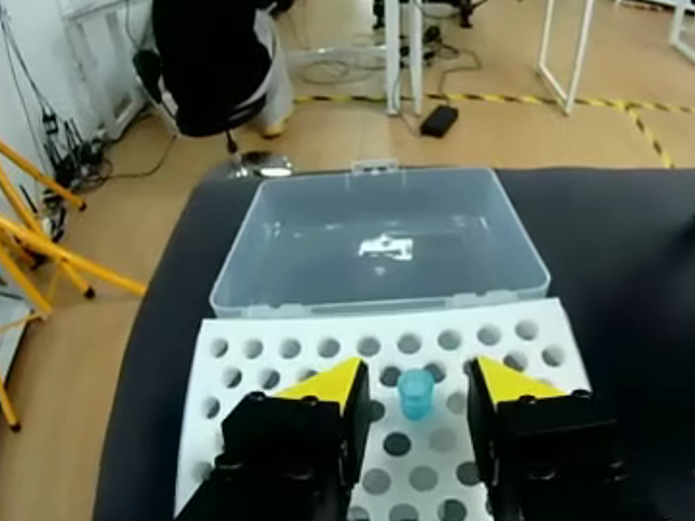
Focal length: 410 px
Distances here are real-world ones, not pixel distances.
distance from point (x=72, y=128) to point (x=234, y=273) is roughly 2.2 m
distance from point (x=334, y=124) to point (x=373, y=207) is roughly 1.6 m
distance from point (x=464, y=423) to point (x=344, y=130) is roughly 1.7 m
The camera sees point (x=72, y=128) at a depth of 1.7 m.
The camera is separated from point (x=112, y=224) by 1.5 m.
